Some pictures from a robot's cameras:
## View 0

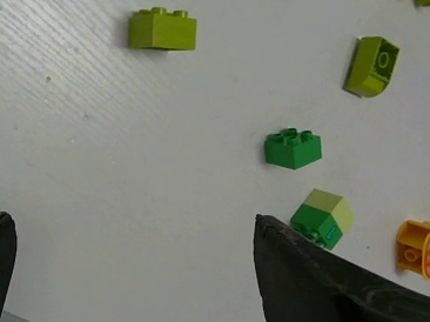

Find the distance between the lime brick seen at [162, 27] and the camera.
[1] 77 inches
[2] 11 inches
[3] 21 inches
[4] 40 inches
2
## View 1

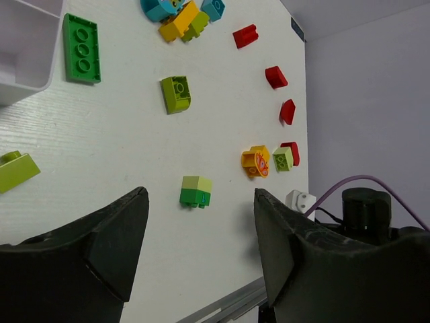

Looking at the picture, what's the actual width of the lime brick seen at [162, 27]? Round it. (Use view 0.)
1 inch
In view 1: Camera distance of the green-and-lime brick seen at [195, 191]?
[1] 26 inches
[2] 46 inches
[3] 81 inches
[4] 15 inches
4
